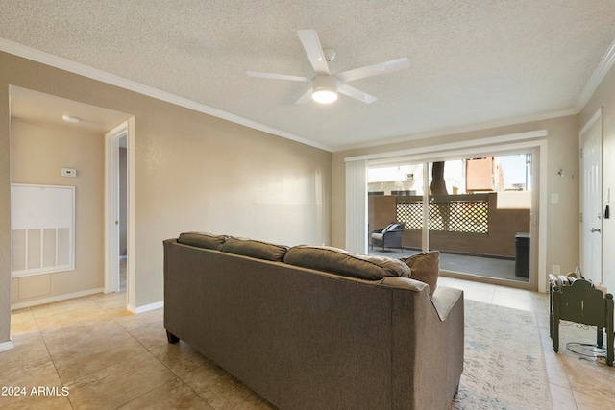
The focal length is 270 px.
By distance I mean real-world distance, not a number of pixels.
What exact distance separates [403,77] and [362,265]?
2.17m

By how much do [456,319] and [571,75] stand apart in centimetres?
268

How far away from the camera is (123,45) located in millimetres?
2092

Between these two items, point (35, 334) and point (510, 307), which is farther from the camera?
point (510, 307)

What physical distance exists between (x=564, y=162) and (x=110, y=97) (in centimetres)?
526

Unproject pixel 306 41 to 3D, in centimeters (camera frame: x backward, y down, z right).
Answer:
(-166, -102, -1)

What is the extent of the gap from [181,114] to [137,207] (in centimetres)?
119

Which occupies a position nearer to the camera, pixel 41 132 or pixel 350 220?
pixel 41 132

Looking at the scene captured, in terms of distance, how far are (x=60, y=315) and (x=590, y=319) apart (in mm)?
4636

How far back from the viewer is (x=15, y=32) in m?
1.92

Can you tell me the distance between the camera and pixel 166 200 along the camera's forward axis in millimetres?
3016

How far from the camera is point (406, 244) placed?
5066 millimetres

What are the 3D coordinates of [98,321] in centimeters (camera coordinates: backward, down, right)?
(-260, 113, -203)

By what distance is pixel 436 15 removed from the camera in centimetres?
174

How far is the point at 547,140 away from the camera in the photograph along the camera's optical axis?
11.4 feet

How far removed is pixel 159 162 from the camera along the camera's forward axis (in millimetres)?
2967

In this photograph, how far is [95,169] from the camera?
11.4ft

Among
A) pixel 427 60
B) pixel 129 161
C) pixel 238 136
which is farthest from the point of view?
pixel 238 136

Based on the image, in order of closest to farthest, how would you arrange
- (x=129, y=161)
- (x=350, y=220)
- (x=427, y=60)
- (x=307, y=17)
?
(x=307, y=17), (x=427, y=60), (x=129, y=161), (x=350, y=220)

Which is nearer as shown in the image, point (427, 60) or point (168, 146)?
point (427, 60)

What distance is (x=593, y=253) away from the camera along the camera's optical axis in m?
2.71

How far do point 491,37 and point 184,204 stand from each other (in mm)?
3289

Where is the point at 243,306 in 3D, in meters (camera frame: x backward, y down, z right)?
(-1.51, 0.57, -0.36)
